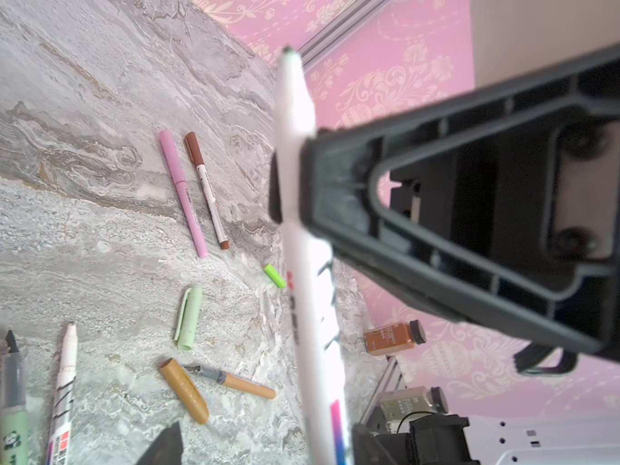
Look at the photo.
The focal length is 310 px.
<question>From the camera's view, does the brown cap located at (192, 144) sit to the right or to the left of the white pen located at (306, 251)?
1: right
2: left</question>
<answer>2</answer>
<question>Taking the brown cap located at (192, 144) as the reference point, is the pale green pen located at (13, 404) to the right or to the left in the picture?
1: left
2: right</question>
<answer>1</answer>
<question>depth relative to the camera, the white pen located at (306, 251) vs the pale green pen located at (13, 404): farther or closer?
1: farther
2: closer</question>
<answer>2</answer>
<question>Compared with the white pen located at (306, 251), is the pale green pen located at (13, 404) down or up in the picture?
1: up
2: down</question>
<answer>2</answer>
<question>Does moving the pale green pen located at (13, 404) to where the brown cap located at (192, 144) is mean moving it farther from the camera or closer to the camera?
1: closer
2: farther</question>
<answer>2</answer>
